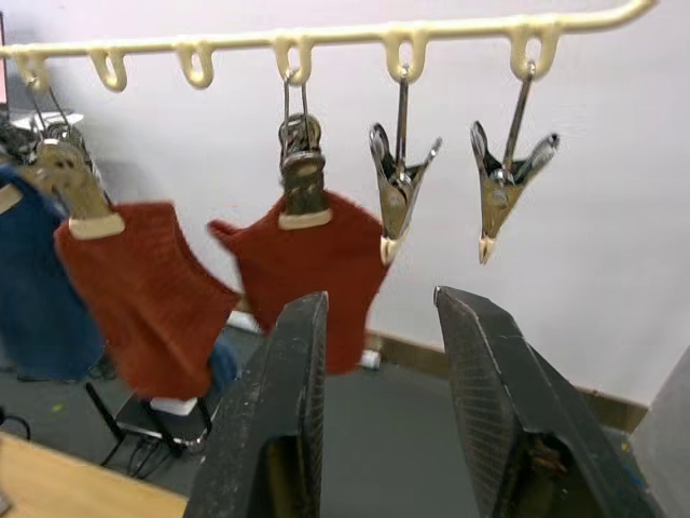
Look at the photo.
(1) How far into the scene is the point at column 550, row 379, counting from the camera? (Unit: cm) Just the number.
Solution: 6.7
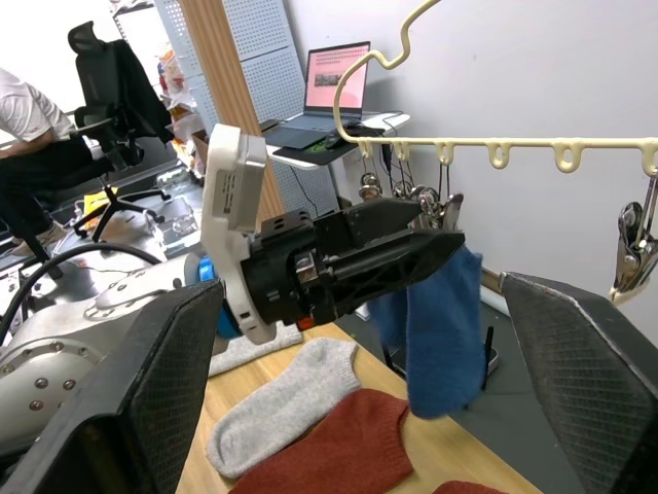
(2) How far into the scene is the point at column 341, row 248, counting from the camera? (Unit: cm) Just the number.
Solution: 21.7
